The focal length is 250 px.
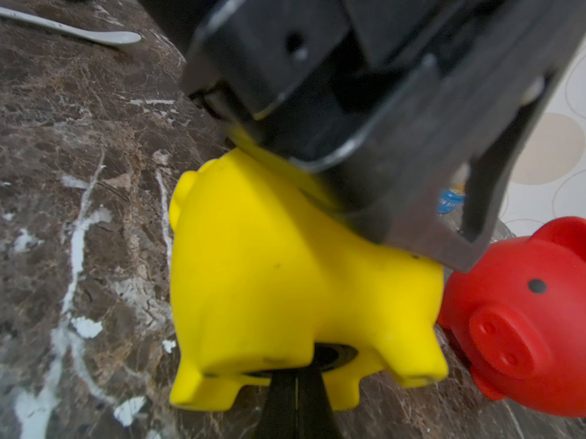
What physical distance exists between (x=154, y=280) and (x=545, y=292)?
8.44 inches

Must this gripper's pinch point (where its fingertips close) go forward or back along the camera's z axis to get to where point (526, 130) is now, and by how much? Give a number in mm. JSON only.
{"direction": "back", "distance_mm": 36}

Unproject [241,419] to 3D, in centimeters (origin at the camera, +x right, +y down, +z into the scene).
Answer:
(-2.4, 8.6, 11.4)

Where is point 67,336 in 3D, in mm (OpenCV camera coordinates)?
(-98, 47, 108)

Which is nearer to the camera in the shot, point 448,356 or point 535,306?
point 535,306

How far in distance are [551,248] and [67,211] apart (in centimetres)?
28.0

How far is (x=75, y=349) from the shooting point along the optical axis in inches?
4.19

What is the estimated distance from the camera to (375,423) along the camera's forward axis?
0.136 m

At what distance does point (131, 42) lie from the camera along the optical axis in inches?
9.92

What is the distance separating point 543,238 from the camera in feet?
0.488

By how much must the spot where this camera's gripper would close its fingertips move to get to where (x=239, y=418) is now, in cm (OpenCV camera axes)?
(-2.6, 3.5, 1.8)

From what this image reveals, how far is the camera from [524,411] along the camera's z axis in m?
0.183

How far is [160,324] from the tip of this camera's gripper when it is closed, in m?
0.074

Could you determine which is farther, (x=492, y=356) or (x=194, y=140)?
(x=194, y=140)

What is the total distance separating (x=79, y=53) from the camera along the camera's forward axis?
0.227m

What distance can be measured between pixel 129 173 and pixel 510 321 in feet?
0.821

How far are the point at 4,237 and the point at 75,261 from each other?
32 millimetres

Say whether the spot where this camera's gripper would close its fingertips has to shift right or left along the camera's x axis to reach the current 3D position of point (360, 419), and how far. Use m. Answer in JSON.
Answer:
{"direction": "right", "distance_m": 0.036}

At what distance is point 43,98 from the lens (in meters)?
0.180

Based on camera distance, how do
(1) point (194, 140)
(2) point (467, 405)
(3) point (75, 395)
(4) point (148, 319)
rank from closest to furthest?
(3) point (75, 395) < (4) point (148, 319) < (2) point (467, 405) < (1) point (194, 140)

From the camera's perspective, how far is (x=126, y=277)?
13.1 cm

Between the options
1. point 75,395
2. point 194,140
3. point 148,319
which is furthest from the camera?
point 194,140

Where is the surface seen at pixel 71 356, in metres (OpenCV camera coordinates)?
(-0.094, 0.054, 0.105)

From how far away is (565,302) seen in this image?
12.8cm

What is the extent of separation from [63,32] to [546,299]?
423 millimetres

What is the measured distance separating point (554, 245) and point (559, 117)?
37.1 centimetres
